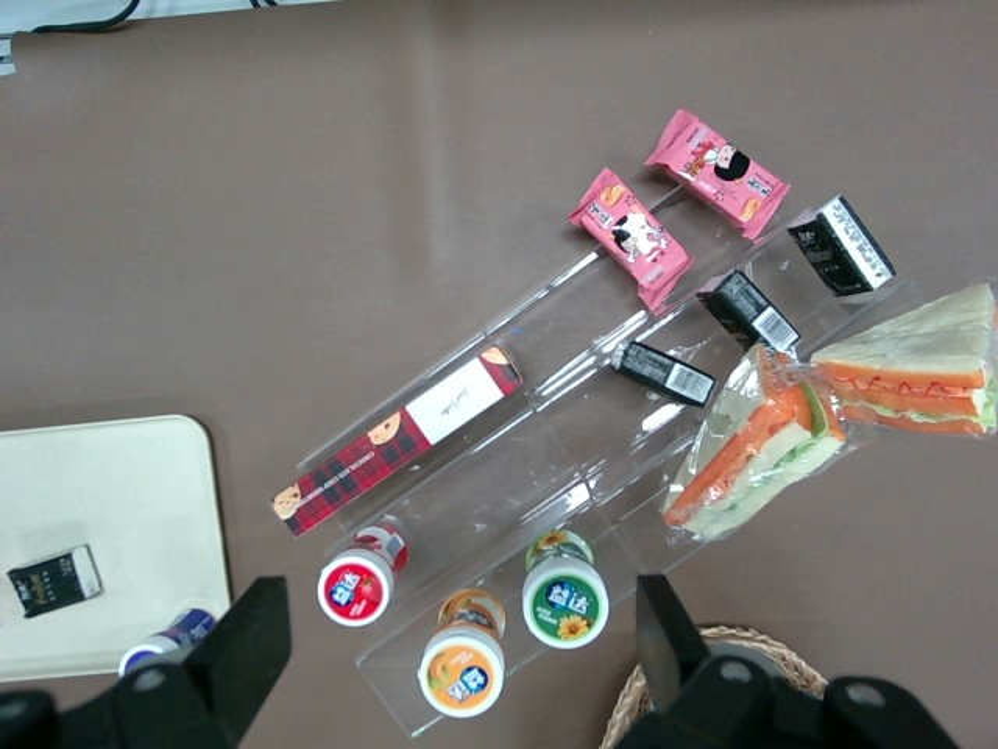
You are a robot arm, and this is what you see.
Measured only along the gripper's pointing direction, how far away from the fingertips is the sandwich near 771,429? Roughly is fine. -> 21 cm
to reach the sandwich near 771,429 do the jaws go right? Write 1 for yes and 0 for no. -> 1
